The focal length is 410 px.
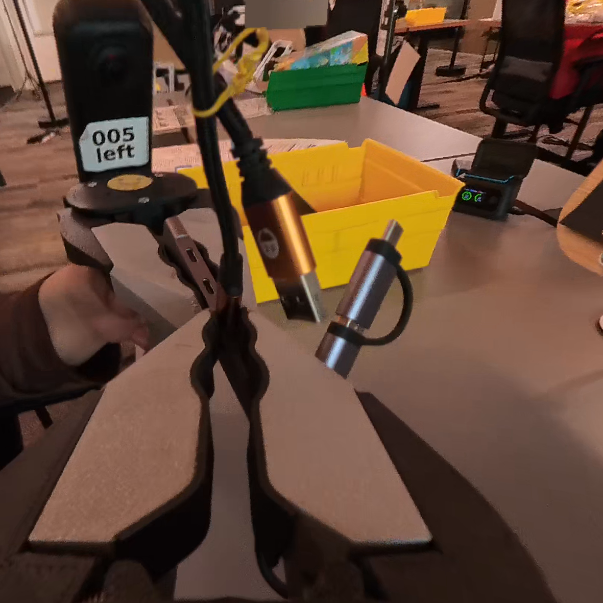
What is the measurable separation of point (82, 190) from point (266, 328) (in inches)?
6.75

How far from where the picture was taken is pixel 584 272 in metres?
0.553

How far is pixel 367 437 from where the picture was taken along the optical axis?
0.275ft

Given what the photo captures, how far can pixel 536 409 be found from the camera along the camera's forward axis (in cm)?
36.5

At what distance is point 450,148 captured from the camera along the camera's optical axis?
962mm

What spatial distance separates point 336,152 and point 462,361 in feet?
1.180

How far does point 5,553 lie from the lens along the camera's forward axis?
5.0cm

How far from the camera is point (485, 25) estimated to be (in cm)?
346.4

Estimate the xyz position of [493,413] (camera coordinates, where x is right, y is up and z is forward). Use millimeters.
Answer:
(150, -96, 359)

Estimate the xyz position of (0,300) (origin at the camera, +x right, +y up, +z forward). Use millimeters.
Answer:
(-281, 0, 341)

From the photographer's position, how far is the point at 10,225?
2547mm

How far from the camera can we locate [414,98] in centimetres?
470.6

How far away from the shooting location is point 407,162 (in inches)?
22.44

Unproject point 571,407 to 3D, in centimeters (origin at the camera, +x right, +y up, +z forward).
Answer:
(21.2, -9.2, 37.0)
